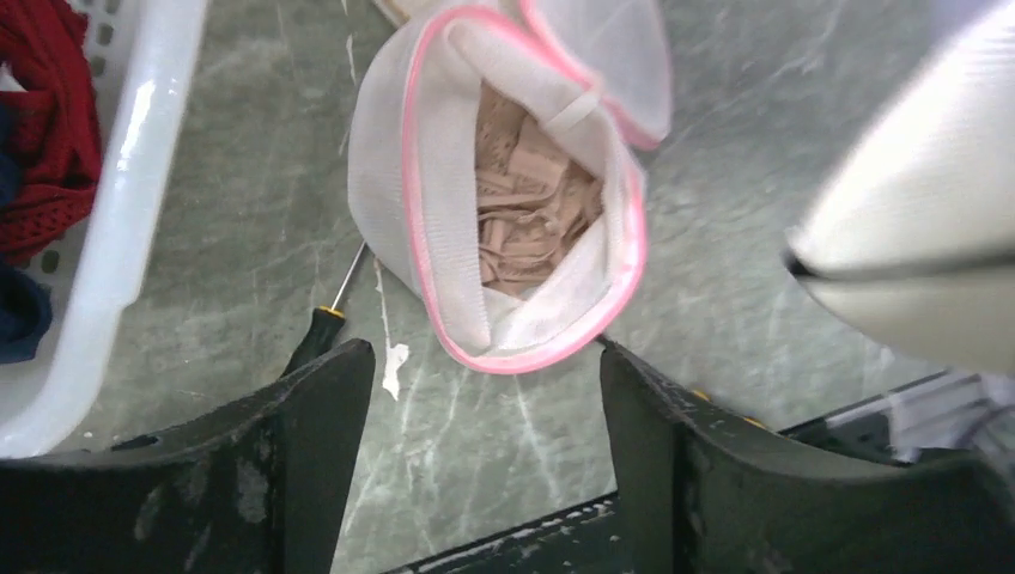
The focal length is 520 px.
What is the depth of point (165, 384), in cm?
26.0
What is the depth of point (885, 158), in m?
0.109
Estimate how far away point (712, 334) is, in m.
0.415
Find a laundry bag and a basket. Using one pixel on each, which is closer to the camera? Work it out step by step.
Laundry bag: pixel (491, 154), depth ~ 28.7 cm
Basket: pixel (143, 42), depth ~ 16.8 cm
Comparison: 16.8 < 28.7
Closer: basket
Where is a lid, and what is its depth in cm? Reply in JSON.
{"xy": [603, 35], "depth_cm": 36.3}
